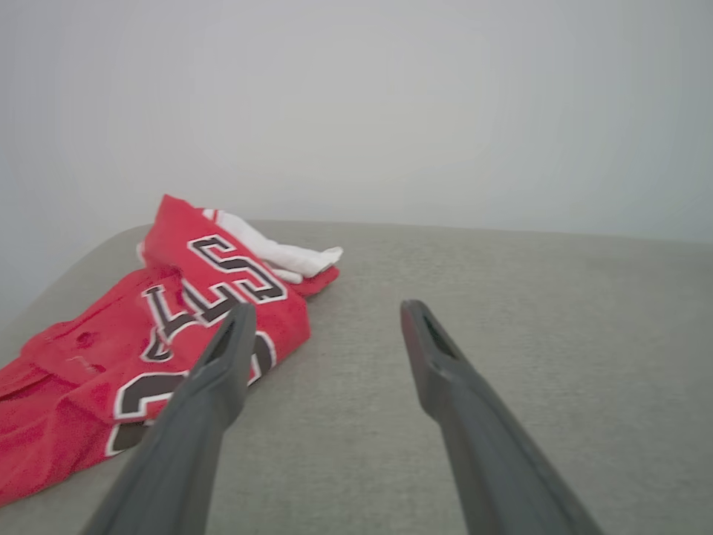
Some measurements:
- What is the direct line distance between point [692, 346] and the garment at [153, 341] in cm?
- 39.4 cm
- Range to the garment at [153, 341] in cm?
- 22.9 cm
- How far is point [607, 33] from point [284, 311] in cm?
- 57.6 cm
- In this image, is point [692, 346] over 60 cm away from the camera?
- no
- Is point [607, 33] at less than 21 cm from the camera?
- no
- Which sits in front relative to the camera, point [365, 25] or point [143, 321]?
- point [143, 321]
